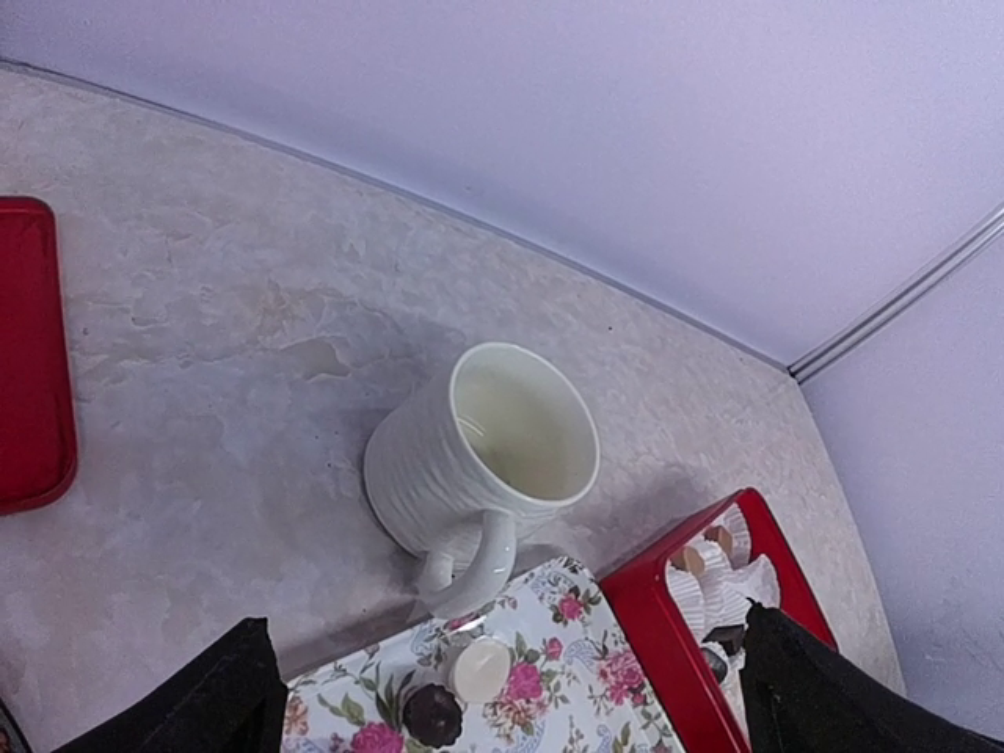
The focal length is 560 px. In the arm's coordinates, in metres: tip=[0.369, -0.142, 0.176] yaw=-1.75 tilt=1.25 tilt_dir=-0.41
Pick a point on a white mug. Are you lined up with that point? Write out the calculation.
White mug: at (465, 509)
Going straight down, the gripper lands at: (288, 708)
Gap right in the picture ≈ 0.051 m
Gap up in the picture ≈ 0.091 m
Picture right, in the arm's axes = (cos(yaw), sin(yaw)) = (cos(-1.75), sin(-1.75)) = (-0.178, -0.984)
Picture up, in the arm's axes = (-sin(yaw), cos(yaw)) = (0.984, -0.178)
Move = gap right · picture right + gap up · picture up = 0.051 · (-0.178, -0.984) + 0.091 · (0.984, -0.178) = (0.080, -0.066) m
Target = tip + move = (0.369, -0.142) + (0.080, -0.066) = (0.449, -0.208) m
Length of the move = √(0.080² + (-0.066)²) = 0.104 m
Lined up (within 0.02 m)? 0.104 ≥ 0.02, so no
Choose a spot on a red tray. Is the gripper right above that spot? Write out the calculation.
Red tray: at (36, 399)
Going straight down, the gripper lands at: (288, 708)
Gap right in the picture ≈ -0.152 m
Gap up in the picture ≈ 0.098 m
Picture right, in the arm's axes = (cos(yaw), sin(yaw)) = (cos(-1.75), sin(-1.75)) = (-0.178, -0.984)
Picture up, in the arm's axes = (-sin(yaw), cos(yaw)) = (0.984, -0.178)
Move = gap right · picture right + gap up · picture up = -0.152 · (-0.178, -0.984) + 0.098 · (0.984, -0.178) = (0.123, 0.132) m
Target = tip + move = (0.369, -0.142) + (0.123, 0.132) = (0.492, -0.010) m
Length of the move = √(0.123² + 0.132²) = 0.180 m
Lined up (within 0.02 m)? 0.180 ≥ 0.02, so no
